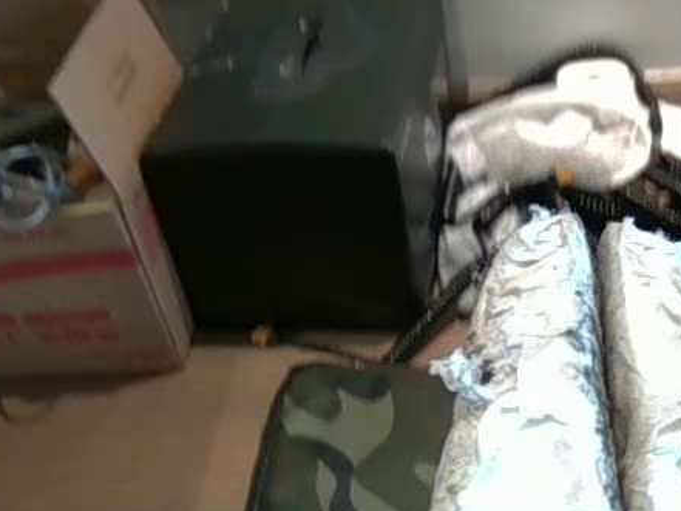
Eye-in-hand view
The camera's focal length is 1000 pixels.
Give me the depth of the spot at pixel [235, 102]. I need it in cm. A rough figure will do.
104 cm
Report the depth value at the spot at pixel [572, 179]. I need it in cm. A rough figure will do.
114 cm
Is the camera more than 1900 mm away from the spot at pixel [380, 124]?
no
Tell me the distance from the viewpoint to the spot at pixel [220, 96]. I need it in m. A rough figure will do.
1.06 m
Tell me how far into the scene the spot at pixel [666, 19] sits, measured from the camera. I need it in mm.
1253 mm
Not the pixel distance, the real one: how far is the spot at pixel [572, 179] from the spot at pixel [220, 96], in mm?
401 mm
